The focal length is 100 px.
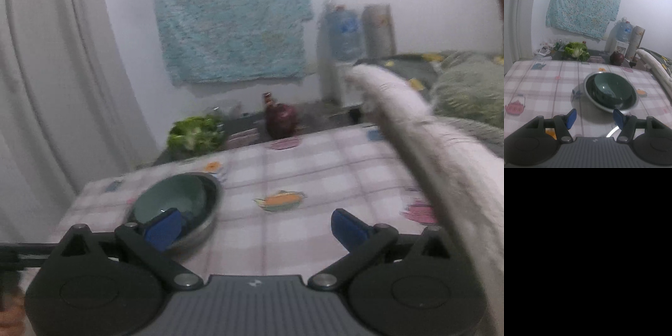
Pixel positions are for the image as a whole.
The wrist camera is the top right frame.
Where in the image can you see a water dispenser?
(622,37)

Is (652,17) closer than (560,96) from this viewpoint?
No

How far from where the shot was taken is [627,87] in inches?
10.58

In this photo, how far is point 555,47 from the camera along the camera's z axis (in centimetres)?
166.2

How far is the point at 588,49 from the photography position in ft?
2.512

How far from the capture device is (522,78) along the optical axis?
30.6cm

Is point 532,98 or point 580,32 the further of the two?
point 580,32

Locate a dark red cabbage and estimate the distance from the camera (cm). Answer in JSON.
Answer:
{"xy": [616, 58], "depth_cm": 58.4}

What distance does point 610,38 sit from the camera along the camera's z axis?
1.844 m

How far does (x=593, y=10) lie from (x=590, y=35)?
55.9 cm

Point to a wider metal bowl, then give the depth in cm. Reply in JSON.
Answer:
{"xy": [587, 88], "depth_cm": 25.7}

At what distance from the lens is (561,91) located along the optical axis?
0.293 metres

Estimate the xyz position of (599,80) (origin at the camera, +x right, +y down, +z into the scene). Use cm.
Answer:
(3.4, -0.9, 27.6)

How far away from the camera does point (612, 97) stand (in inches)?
8.88

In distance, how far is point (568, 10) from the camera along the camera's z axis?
1420mm

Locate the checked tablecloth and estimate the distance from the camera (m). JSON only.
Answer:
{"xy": [542, 84], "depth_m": 0.303}

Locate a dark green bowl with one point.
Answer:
(611, 89)

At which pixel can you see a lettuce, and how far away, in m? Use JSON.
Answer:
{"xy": [575, 51], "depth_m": 0.553}

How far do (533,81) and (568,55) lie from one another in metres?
0.301

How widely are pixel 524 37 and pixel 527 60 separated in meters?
1.236

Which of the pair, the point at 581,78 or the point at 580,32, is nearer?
the point at 581,78

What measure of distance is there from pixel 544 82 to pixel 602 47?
6.286ft

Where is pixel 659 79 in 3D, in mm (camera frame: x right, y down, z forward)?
(450, -34, 487)
